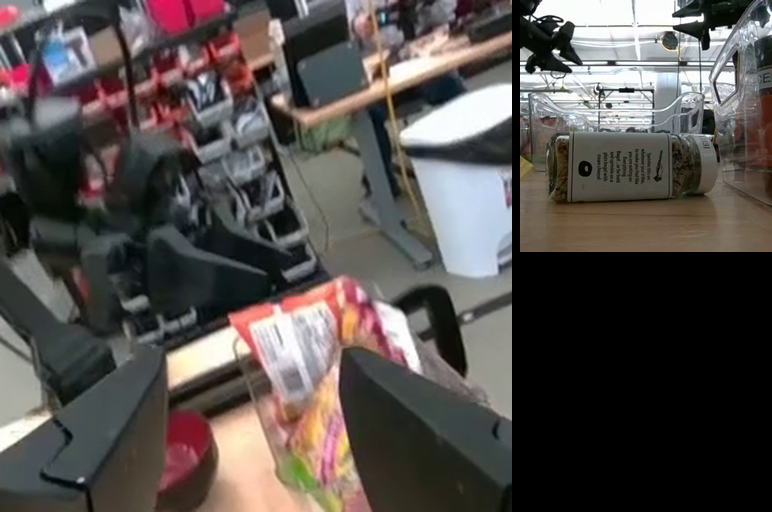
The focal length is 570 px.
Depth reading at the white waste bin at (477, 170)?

Roughly 2.01 m.

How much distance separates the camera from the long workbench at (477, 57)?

Roughly 2.10 m.

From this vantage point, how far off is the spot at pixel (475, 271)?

Roughly 2.20 m.

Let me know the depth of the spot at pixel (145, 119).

Roughly 2.13 m.

